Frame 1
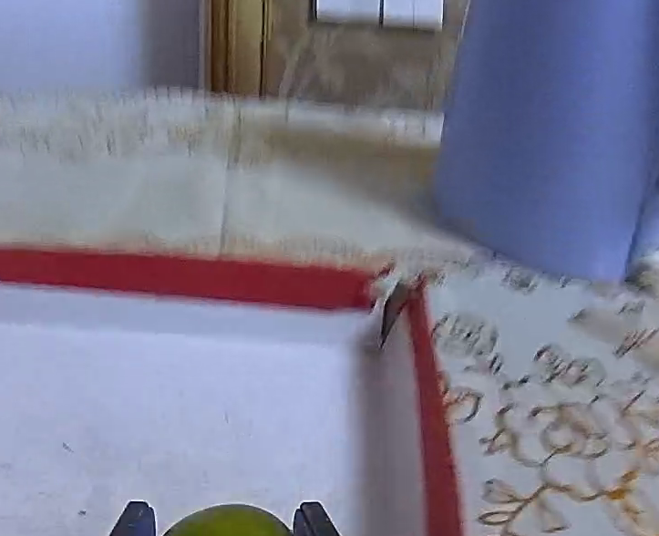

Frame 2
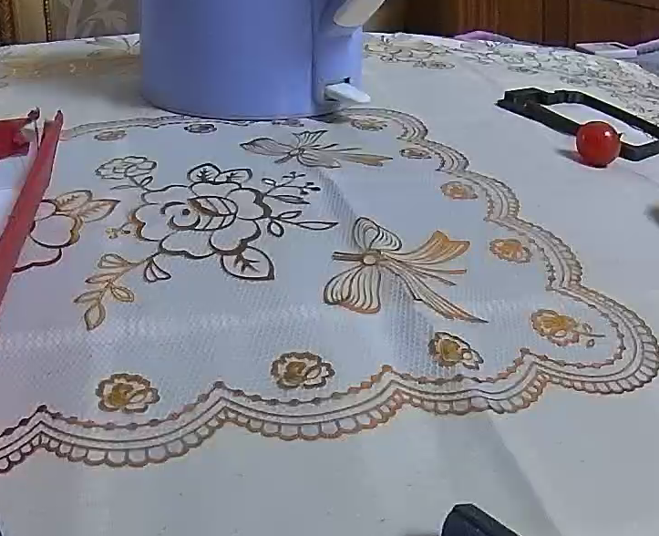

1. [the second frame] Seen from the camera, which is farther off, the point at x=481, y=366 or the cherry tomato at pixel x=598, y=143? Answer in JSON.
{"result": "cherry tomato at pixel x=598, y=143"}
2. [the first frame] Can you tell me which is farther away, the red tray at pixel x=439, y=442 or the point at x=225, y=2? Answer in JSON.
{"result": "point at x=225, y=2"}
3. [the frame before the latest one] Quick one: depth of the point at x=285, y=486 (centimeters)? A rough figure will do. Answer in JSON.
{"result_cm": 20}
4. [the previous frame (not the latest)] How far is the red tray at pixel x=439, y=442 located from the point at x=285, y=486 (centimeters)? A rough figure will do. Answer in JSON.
{"result_cm": 5}
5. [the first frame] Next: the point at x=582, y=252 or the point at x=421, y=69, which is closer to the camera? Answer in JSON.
{"result": "point at x=582, y=252"}
